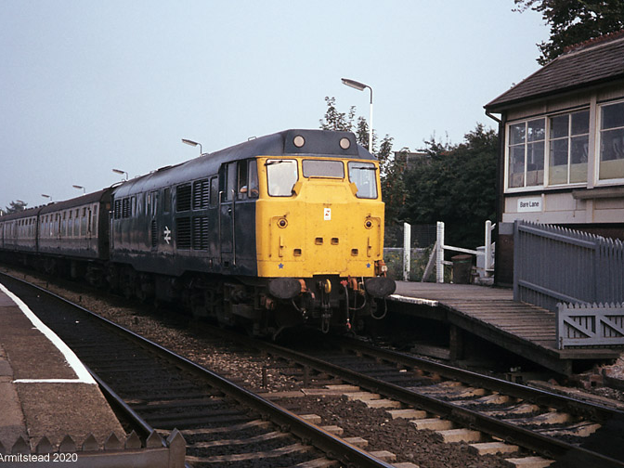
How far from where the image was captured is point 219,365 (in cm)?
1077

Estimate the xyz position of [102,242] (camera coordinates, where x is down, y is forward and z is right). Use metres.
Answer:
(0.28, 22.63, -6.64)

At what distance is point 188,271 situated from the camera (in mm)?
14909

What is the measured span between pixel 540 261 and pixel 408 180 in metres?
33.5

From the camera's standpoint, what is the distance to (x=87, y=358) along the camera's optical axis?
1126cm

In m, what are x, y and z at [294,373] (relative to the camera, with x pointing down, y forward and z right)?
(1.96, 9.95, -0.24)

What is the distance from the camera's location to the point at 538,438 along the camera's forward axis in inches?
242

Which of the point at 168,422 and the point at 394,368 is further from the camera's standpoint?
the point at 394,368

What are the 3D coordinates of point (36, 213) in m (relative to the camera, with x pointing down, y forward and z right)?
(-1.06, 36.26, -13.98)

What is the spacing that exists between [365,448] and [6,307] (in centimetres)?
1153

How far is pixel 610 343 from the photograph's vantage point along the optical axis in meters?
9.35

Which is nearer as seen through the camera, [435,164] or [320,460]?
[320,460]

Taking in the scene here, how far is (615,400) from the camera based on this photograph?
8225mm

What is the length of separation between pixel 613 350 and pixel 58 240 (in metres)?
25.1

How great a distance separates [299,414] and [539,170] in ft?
37.1

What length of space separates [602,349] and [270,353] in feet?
16.4

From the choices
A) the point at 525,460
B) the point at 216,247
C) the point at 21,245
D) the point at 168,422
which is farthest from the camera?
the point at 21,245

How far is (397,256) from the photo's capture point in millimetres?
23436

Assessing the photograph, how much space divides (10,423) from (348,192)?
7.14m

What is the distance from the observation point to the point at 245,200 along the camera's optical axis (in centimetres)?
1154

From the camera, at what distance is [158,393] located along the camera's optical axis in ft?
28.8

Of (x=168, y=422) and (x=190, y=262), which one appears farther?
(x=190, y=262)

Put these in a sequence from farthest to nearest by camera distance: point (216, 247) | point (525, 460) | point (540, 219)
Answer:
1. point (540, 219)
2. point (216, 247)
3. point (525, 460)
